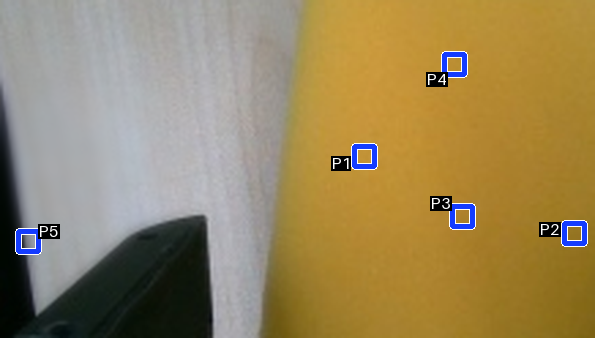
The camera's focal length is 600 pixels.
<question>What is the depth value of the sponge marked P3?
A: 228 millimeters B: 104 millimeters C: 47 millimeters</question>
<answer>B</answer>
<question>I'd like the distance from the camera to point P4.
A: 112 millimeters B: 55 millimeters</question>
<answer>A</answer>
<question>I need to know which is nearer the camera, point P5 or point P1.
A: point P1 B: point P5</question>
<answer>A</answer>
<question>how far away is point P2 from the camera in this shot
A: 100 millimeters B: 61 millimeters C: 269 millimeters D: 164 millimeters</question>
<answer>A</answer>
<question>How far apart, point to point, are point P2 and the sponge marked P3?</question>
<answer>20 millimeters</answer>
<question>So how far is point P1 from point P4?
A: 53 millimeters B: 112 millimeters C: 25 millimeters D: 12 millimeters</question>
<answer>C</answer>
